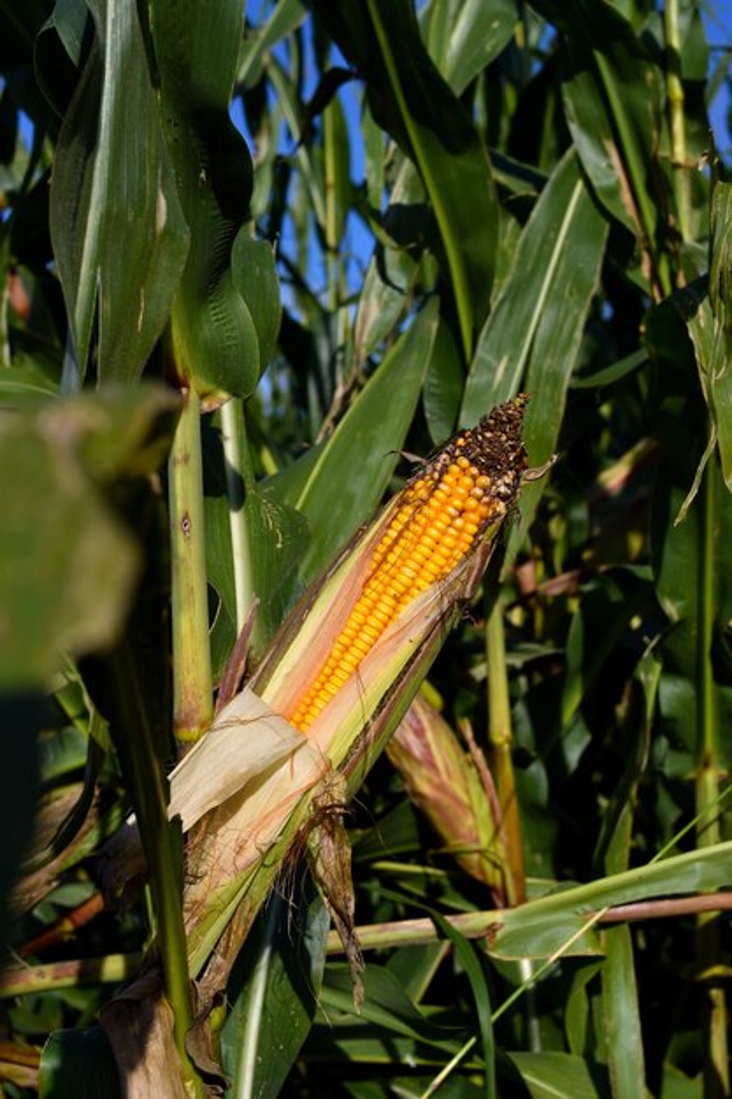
Camera distance of the dried husk leaf at (230, 757)? Answer in a sentence.
Answer: It's about 65.7cm away.
Compared with the drooping leaf at (541, 316), is the green stem at (190, 580) closer to the camera? (yes/no)
Answer: Yes.
I want to know how far the corn cob at (425, 538) is from the camera. Tell me briefly.
Answer: 71.1cm from the camera.
The thin stalk at (157, 845) vs point (86, 562): how much deeper into the scene is the first? Answer in a sentence.
Answer: The thin stalk at (157, 845) is farther by 20.9cm.
Checking: how far is point (673, 236) from my camera right now? Tell me briefly.
Answer: Approximately 102.2cm.
Length of the straight line joining the dried husk leaf at (230, 757) and the green stem at (190, 580)? Tell me briefly.
Answer: Close to 7.1cm.
what is distance of point (624, 539) to the camera
Tell me briefly.
Answer: Looks like 121.7cm.
Please report the distance between the lens and point (58, 539). Tell me briefly.
Answer: 39.1cm from the camera.
